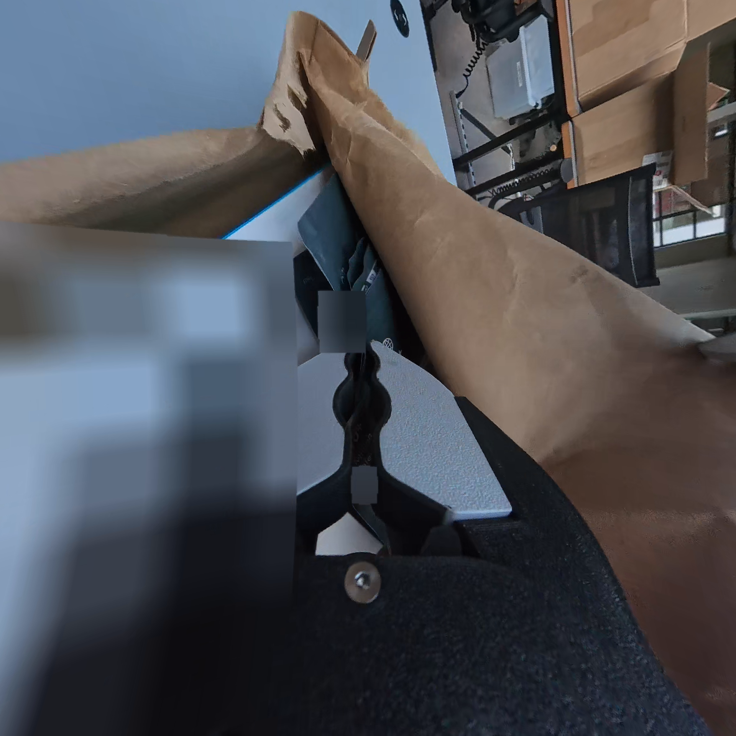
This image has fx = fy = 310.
When the surface at (684, 425) and the surface at (690, 620) are compared by camera distance, the farther is the surface at (684, 425).
Between the surface at (733, 434) and the surface at (611, 3), the distance is 220 centimeters.
From the viewpoint of this photo, the surface at (611, 3) is 133 centimeters away.
In camera coordinates, the surface at (686, 425) has a depth of 13 centimeters.
The distance between the lens and the surface at (428, 72) is 38 centimeters.
In this image, the depth of the surface at (733, 434) is roughly 12 centimeters.
By my estimate, the surface at (718, 380) is 13 centimeters from the camera.
